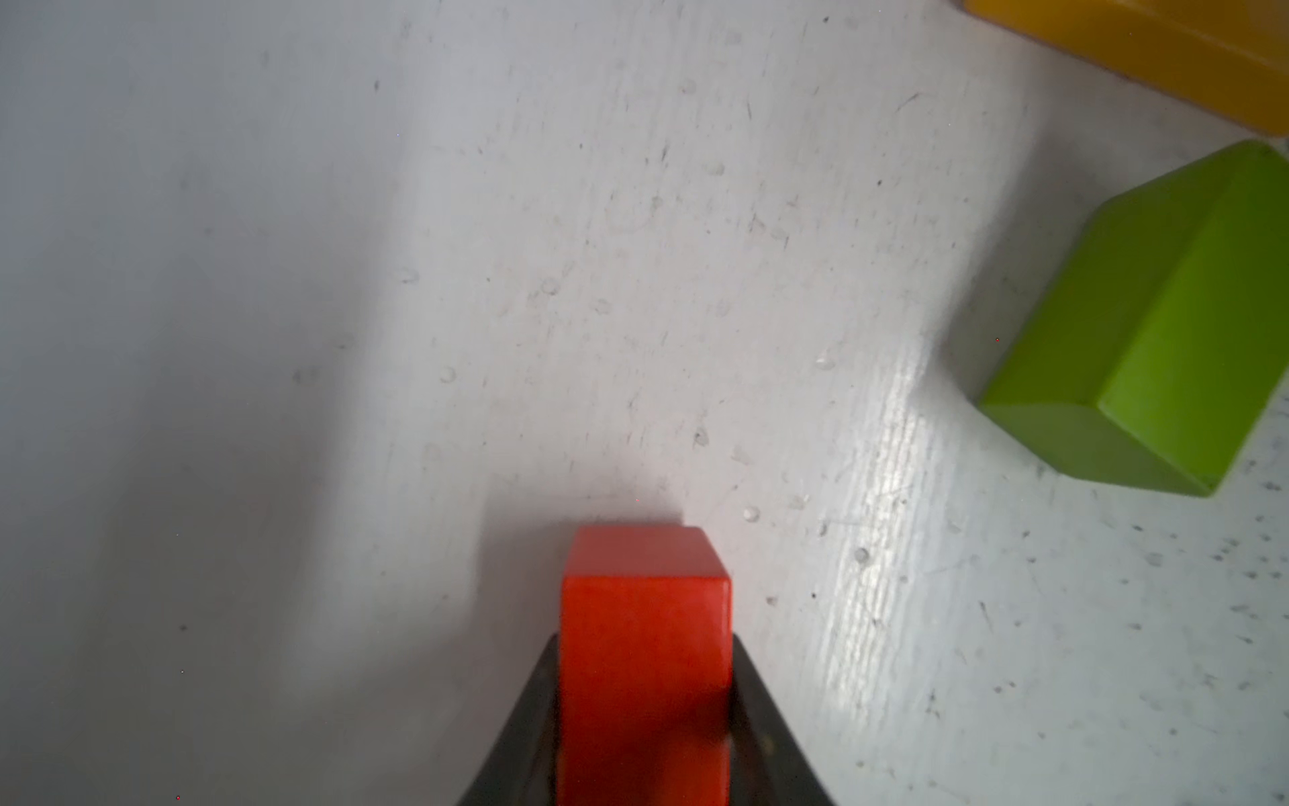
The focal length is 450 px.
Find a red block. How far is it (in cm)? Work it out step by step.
Location: (646, 639)
Opposite edges: (559, 665), (731, 666)
Apparent size = √((731 − 559)² + (666 − 665)²) = 172 px
Physical size ≈ 2.8 cm
Depth = focal length × physical size ÷ apparent size = 450 × 2.8 ÷ 172 = 7.3 cm
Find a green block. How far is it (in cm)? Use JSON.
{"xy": [1134, 381], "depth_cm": 8.9}
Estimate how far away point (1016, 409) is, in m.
0.103
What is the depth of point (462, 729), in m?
0.108
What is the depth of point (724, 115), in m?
0.113
